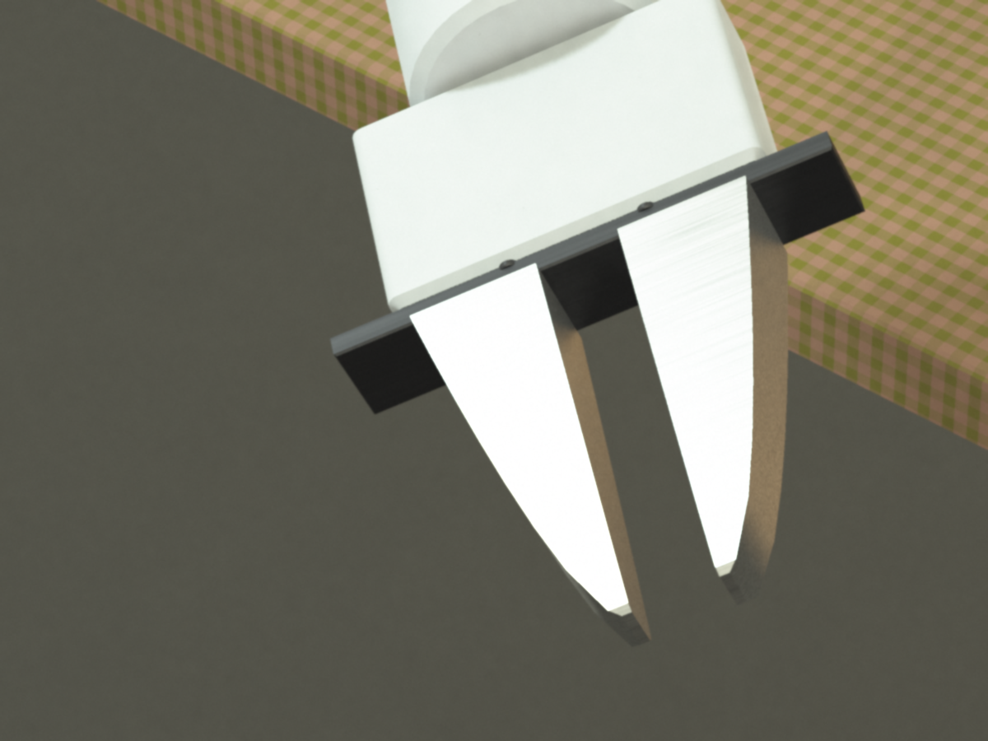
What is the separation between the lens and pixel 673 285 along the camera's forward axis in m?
0.95

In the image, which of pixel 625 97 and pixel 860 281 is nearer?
pixel 625 97

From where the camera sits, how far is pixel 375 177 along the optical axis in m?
1.01

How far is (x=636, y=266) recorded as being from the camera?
0.96 meters

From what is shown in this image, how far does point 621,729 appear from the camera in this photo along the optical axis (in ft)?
6.80

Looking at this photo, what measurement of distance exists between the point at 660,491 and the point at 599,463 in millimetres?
1245

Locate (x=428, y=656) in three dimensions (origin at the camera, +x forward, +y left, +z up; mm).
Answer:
(2109, 32, -139)

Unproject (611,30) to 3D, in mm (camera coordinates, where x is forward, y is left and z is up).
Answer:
(1006, -27, 79)

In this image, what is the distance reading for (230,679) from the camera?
210.2cm

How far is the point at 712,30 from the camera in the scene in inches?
39.10

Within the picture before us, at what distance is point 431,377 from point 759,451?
0.324 feet

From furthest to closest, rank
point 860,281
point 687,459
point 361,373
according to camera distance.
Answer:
point 860,281
point 361,373
point 687,459

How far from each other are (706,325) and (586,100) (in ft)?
0.26

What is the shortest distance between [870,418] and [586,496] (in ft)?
4.28

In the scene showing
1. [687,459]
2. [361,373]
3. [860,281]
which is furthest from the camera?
[860,281]

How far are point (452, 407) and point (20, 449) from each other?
223 millimetres

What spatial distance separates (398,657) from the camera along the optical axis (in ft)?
6.92

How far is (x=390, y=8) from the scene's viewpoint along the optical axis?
40.94 inches

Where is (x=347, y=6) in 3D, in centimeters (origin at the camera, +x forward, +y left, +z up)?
(135.7, 4.6, 11.4)

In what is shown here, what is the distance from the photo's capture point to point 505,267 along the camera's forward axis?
97.5cm

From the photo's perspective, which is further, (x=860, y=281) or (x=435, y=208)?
(x=860, y=281)

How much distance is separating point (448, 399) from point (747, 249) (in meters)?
1.29
